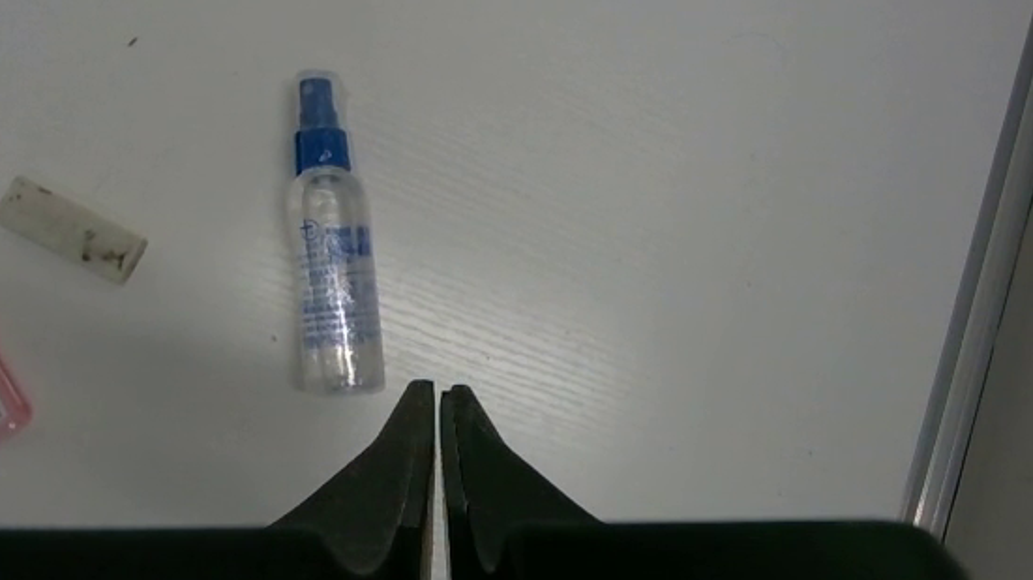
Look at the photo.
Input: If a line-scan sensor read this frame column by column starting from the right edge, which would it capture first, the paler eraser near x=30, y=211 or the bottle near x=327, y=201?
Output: The bottle
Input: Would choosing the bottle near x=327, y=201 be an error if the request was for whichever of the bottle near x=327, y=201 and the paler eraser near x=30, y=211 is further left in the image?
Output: Yes
